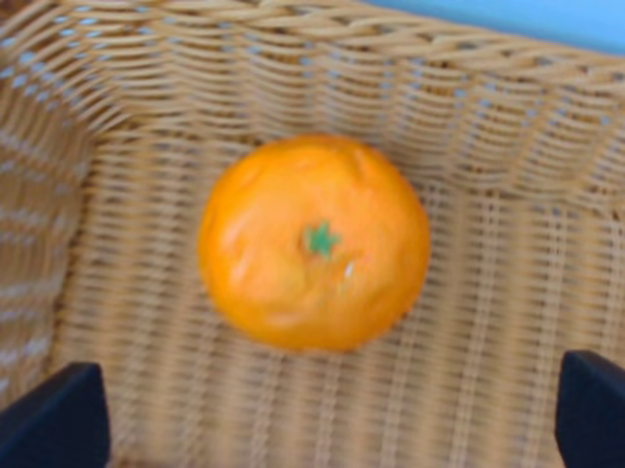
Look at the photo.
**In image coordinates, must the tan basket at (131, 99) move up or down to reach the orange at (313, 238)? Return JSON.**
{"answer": "down"}

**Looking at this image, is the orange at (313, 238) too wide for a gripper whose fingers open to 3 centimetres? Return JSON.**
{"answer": true}

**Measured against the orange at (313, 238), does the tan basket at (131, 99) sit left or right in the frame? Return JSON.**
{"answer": "left"}

